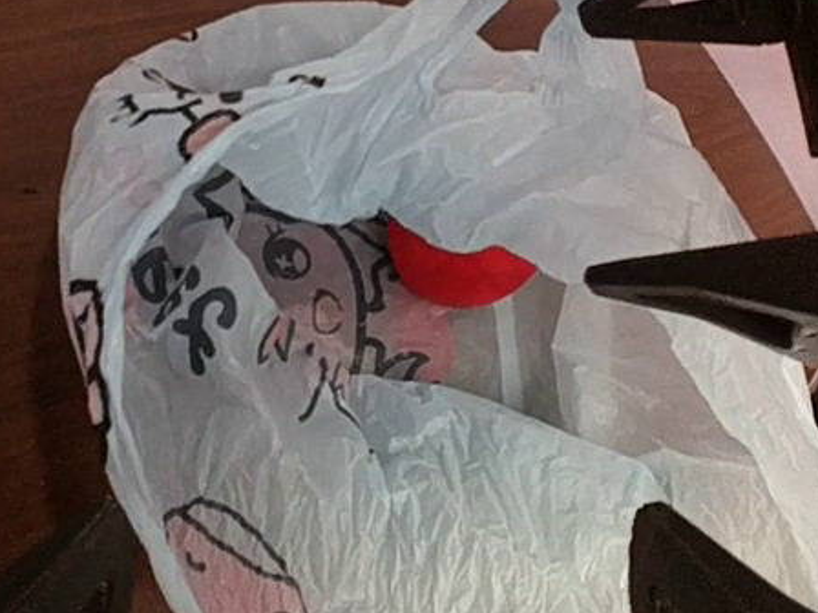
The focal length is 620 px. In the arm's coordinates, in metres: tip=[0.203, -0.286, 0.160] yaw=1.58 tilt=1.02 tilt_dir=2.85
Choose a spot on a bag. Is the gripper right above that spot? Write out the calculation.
Bag: pixel (320, 495)
Spot straight below the gripper: (257, 541)
Offset right in the picture ≈ 0.019 m
Offset up in the picture ≈ 0.016 m
Picture right, in the arm's axes = (cos(yaw), sin(yaw)) = (cos(1.58), sin(1.58)) = (-0.009, 1.000)
Picture up, in the arm's axes = (-sin(yaw), cos(yaw)) = (-1.000, -0.009)
Move = offset right * picture right + offset up * picture up = 0.019 * (-0.009, 1.000) + 0.016 * (-1.000, -0.009) = (-0.016, 0.019) m
Target = tip + move = (0.203, -0.286) + (-0.016, 0.019) = (0.187, -0.267) m
Length of the move = sqrt((-0.016)^2 + 0.019^2) = 0.025 m
Lined up (within 0.02 m)? 0.025 >= 0.02, so no
